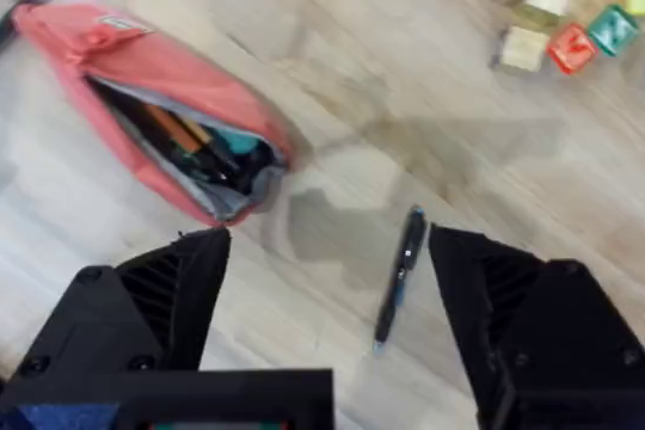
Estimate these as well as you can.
- Check whether the colored blocks measures more than 0.6 inches from side to side. Return a boolean.
- True
- I'd like the distance from the camera to the black pen. Measure in inches.
- Approx. 15.7 inches
- Quick one: depth of the colored blocks in inches?
- Approx. 13.2 inches
